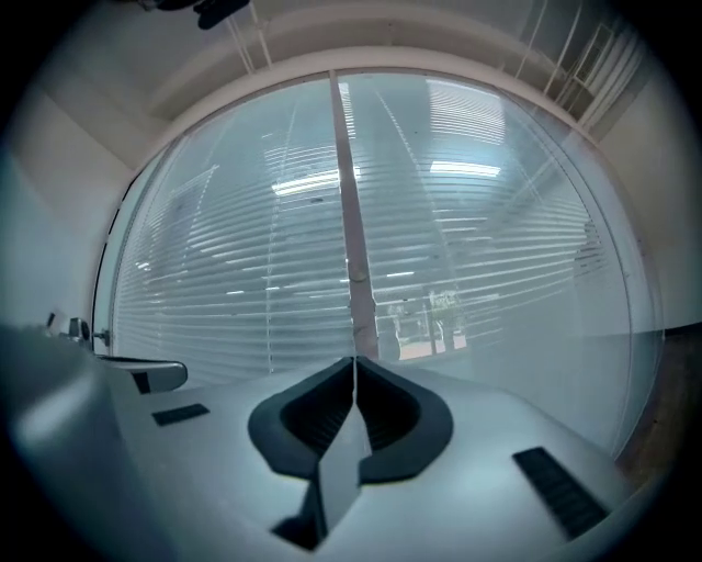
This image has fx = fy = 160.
| distance the post at pixel column 353, row 243 to point column 203, row 251 | 0.36 m. |
| farther from lens, point column 304, row 158 or point column 454, row 314 | Point column 304, row 158. |
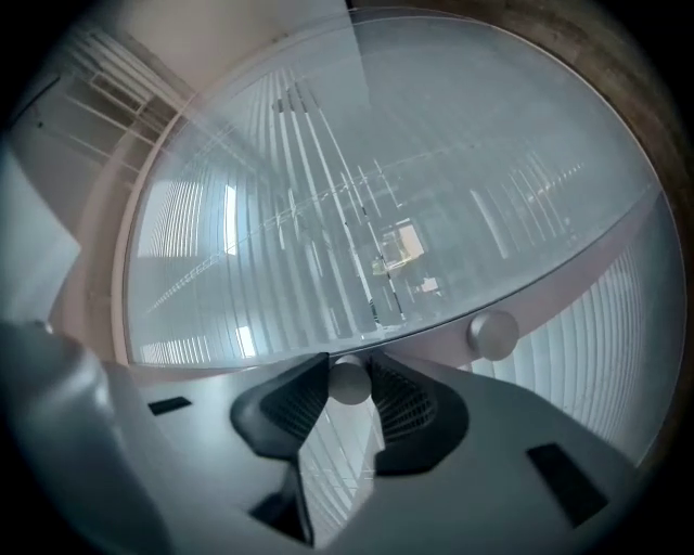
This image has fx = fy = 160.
| distance point column 475, row 237 to point column 206, row 371 | 0.33 m. |
